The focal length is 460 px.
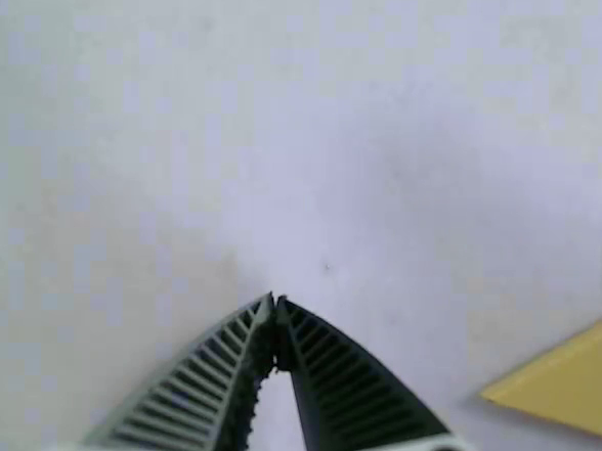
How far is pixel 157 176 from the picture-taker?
155mm

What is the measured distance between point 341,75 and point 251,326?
0.301 feet

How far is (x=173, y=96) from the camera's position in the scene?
15.9 cm

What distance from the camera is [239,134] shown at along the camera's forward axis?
156mm

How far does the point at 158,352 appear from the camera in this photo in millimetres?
147

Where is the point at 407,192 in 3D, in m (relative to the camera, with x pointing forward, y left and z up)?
(0.151, -0.035, 0.011)

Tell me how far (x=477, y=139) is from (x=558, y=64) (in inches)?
1.44

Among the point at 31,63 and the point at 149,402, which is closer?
the point at 149,402

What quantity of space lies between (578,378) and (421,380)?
0.049 meters

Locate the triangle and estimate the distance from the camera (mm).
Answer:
(581, 392), 143 mm

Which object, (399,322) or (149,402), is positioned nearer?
(149,402)

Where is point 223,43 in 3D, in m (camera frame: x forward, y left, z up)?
(0.161, 0.027, 0.063)

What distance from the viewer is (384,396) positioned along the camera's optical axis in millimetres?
90

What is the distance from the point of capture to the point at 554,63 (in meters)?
0.154

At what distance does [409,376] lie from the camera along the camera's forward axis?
144 mm

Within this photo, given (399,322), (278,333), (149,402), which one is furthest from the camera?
(399,322)

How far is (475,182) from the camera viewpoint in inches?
5.93

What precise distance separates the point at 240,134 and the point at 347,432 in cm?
10.3
